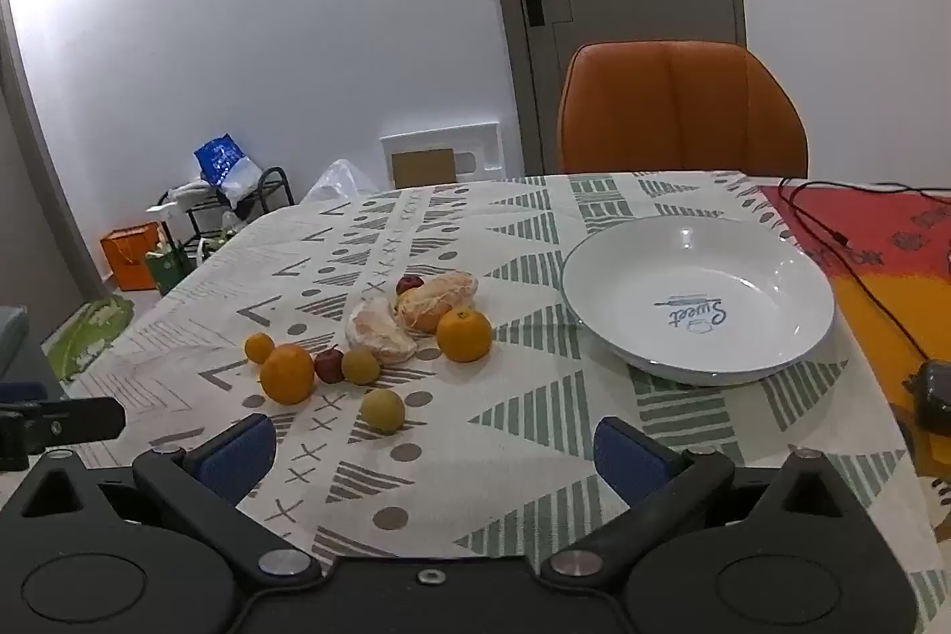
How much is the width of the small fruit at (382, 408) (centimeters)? ~2.9 cm
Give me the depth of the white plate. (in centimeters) ~34.8 cm
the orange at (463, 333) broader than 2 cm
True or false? true
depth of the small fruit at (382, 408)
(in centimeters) ~29.9 cm
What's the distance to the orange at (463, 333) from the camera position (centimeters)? ~33.9 cm
